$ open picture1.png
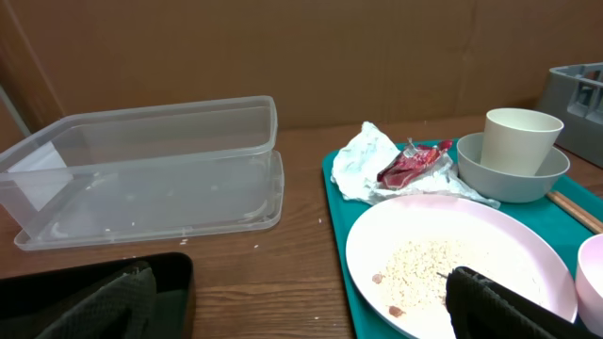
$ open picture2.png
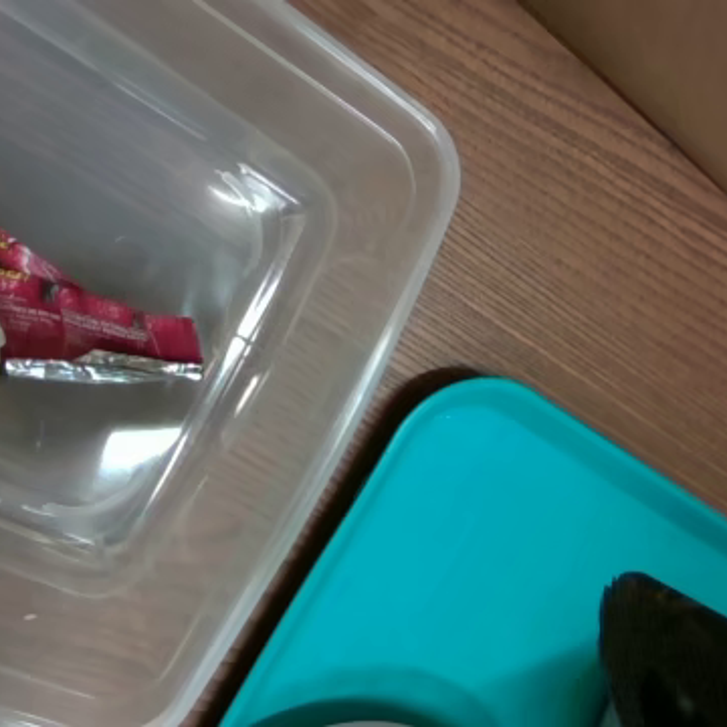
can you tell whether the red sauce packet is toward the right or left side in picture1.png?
right

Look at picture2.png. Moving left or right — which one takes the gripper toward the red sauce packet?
left

